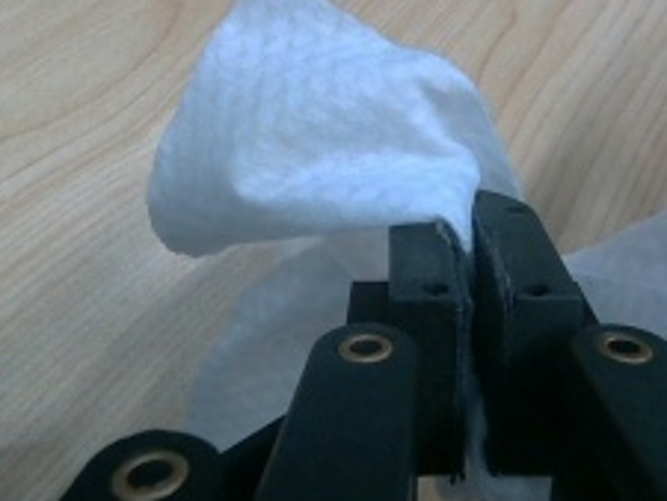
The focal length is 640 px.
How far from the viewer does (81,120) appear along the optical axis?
184 millimetres

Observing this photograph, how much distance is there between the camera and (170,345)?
15.5cm

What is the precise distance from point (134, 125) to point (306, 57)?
9.5 centimetres

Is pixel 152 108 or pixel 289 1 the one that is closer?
pixel 289 1

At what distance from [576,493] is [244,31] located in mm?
86

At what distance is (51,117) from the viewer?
0.18m

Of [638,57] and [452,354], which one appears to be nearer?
[452,354]

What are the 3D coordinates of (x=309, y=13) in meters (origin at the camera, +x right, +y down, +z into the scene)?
(-0.004, -0.040, 0.108)

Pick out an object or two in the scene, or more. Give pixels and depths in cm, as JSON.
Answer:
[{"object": "white wipe", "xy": [318, 149], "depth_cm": 10.7}]

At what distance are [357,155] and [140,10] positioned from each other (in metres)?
0.14

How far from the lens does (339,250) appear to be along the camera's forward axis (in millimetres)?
110

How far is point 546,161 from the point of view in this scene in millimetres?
208

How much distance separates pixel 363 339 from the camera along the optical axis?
7.5 cm

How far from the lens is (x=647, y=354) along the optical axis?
6.8cm

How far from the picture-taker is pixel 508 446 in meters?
0.08

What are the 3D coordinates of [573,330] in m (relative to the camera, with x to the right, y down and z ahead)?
(0.029, 0.009, 0.074)

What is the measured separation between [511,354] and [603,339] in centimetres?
1.1

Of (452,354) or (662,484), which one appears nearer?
(662,484)
